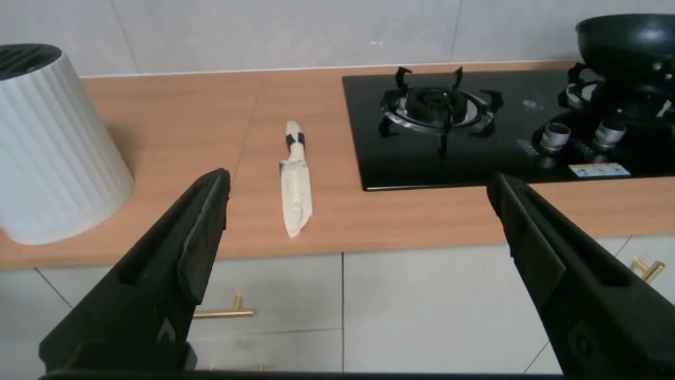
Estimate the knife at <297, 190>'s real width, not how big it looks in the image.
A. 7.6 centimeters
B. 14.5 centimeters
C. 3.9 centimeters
C
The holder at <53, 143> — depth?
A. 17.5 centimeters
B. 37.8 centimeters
B
